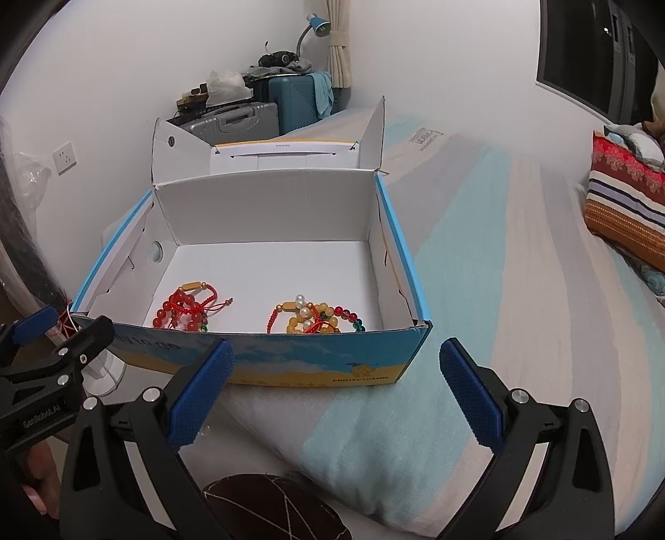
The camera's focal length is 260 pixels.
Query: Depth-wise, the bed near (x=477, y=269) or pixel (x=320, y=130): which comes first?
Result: the bed near (x=477, y=269)
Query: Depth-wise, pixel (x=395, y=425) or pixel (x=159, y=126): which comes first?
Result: pixel (x=395, y=425)
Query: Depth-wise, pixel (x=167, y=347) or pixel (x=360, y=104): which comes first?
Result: pixel (x=167, y=347)
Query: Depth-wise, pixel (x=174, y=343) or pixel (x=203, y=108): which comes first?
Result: pixel (x=174, y=343)
